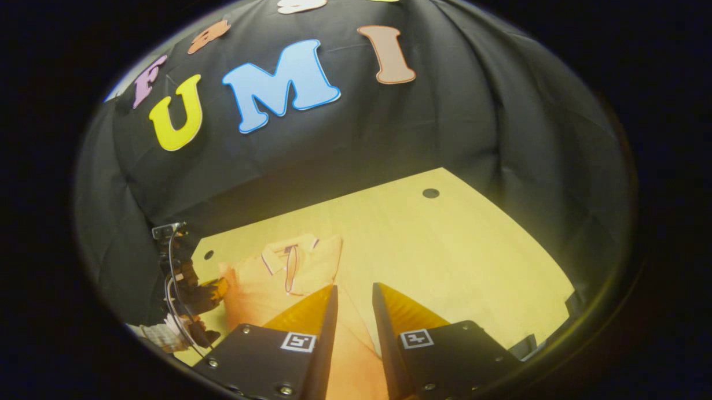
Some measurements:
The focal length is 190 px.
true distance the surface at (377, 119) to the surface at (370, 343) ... 65.6 cm
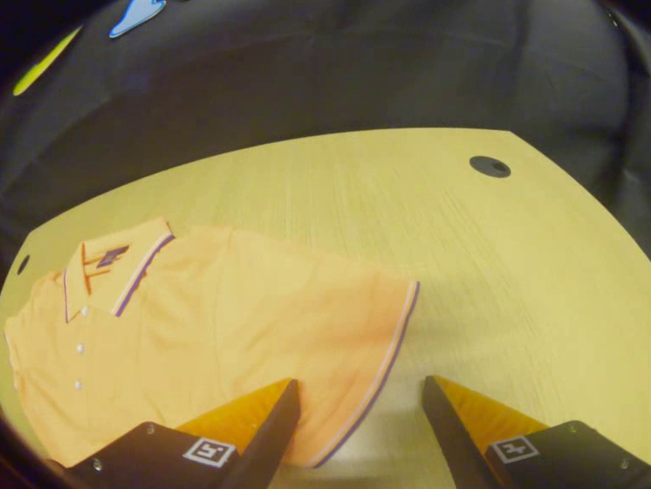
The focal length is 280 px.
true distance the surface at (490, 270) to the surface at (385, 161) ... 19.7 cm
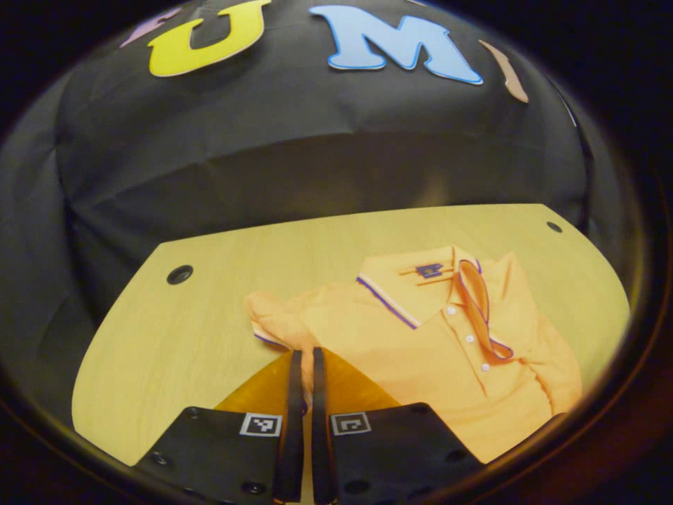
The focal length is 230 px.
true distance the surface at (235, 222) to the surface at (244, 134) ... 23.0 cm
